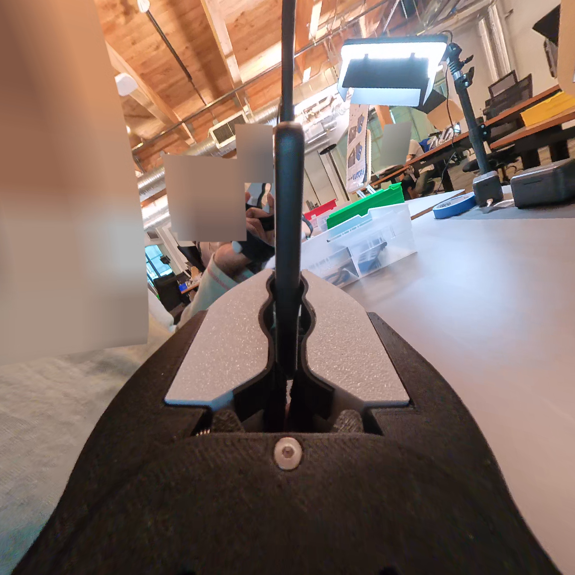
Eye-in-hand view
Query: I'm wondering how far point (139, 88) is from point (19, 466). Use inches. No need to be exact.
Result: 159in
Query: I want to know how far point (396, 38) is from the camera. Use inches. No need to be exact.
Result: 25in
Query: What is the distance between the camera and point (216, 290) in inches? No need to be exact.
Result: 15in
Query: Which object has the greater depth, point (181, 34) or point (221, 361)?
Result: point (181, 34)
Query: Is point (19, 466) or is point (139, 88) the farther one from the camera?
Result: point (139, 88)
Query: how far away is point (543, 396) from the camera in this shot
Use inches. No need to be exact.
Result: 6in
